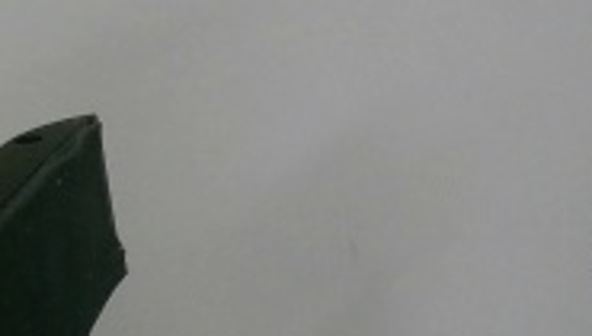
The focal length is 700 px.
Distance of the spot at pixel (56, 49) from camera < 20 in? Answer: yep
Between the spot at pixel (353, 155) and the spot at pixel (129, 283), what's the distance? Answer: 2.8 in
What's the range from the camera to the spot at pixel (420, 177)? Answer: 7.8 in
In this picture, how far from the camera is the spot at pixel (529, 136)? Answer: 8.2 in
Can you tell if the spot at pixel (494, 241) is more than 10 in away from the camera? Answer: nope
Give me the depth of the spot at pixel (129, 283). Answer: 7.0 in
